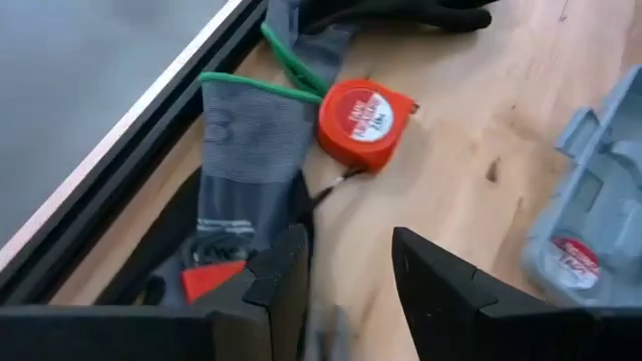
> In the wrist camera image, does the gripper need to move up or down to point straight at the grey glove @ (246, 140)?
up
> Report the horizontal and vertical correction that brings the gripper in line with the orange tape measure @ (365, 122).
right 0.017 m and up 0.020 m
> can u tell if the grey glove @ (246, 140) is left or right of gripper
left
